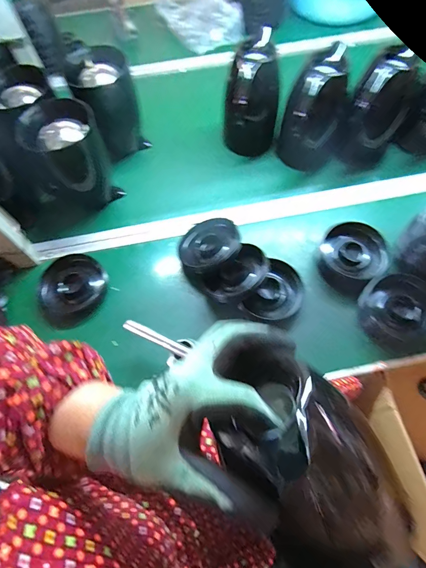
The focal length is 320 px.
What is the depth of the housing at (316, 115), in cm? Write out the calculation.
Edges: (337, 41), (304, 172)
Actual span ~ 27.7 cm
Span in pixels = sqrt((337 - 304)**2 + (172 - 41)**2) = 135 px
Depth = focal length * actual span / span in pixels = 320 * 27.7 / 135 = 65.7 cm
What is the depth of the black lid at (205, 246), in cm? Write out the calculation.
Edges: (178, 245), (241, 245)
Actual span ~ 11.9 cm
Span in pixels = 241 - 178 = 63 px
Depth = focal length * actual span / span in pixels = 320 * 11.9 / 63 = 60.4 cm
